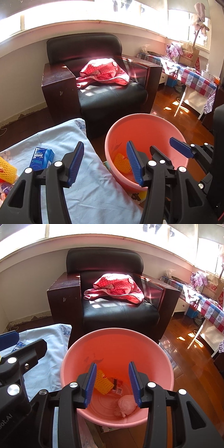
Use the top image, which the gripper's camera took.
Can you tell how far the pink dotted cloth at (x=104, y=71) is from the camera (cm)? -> 84.5 centimetres.
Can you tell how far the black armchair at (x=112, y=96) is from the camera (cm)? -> 71.4 centimetres.
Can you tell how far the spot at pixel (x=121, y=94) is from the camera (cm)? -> 74.8 centimetres.
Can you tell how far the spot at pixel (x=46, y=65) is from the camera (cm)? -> 79.5 centimetres.
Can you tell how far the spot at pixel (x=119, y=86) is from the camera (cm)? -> 80.9 centimetres.
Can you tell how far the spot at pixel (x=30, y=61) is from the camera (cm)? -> 76.2 centimetres.
